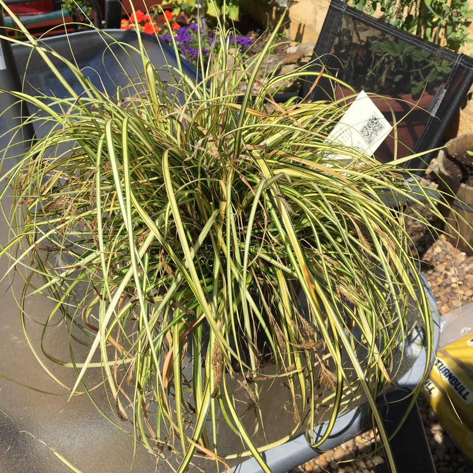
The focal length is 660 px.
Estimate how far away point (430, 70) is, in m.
1.158
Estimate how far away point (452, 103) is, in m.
1.134
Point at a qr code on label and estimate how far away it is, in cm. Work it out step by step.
Location: (372, 128)
Edge pixels: (366, 142), (377, 117)
Apparent size = √((377 - 366)² + (142 - 117)²) = 27 px
Actual size ≈ 3.5 cm
Depth = focal length × actual size / apparent size = 660 × 3.5 / 27 = 85.6 cm
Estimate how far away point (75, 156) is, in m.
0.792
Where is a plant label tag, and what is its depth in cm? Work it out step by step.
Location: (360, 127)
Edge pixels: (334, 157), (377, 108)
Apparent size = √((377 - 334)² + (157 - 108)²) = 65 px
Actual size ≈ 8.5 cm
Depth = focal length × actual size / apparent size = 660 × 8.5 / 65 = 86.3 cm
